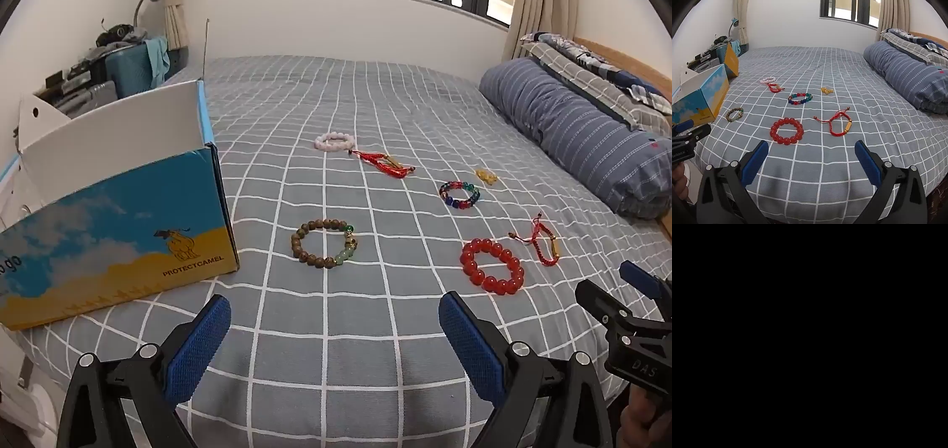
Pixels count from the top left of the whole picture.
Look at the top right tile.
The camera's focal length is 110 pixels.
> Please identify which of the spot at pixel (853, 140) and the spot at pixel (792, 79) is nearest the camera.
spot at pixel (853, 140)
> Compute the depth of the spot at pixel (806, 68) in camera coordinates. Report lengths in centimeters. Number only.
59.6
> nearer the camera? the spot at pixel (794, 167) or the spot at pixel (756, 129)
spot at pixel (794, 167)
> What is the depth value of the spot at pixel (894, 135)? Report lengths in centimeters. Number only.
21.3
